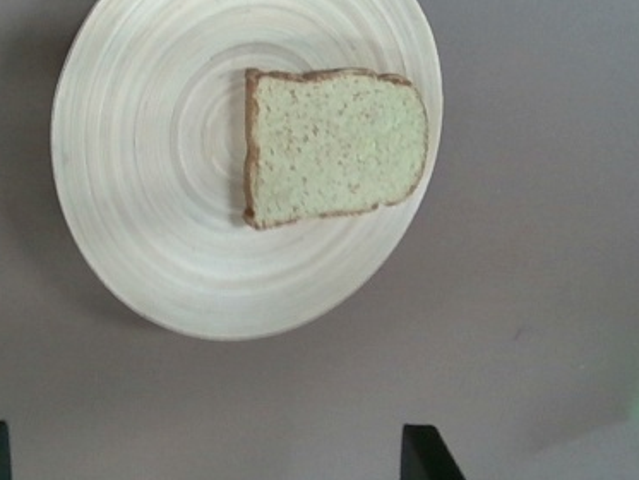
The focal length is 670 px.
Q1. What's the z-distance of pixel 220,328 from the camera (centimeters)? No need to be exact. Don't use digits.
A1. fifty centimetres

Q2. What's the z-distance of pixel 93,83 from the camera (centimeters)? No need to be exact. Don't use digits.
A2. thirty-nine centimetres

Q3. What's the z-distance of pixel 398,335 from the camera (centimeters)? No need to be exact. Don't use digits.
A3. sixty-five centimetres

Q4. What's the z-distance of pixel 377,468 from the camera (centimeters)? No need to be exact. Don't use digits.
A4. seventy centimetres

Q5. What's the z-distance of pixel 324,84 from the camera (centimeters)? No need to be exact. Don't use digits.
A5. forty-eight centimetres

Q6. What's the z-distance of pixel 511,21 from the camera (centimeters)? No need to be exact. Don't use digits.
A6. sixty centimetres

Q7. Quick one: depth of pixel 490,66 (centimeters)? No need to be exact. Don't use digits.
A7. sixty centimetres

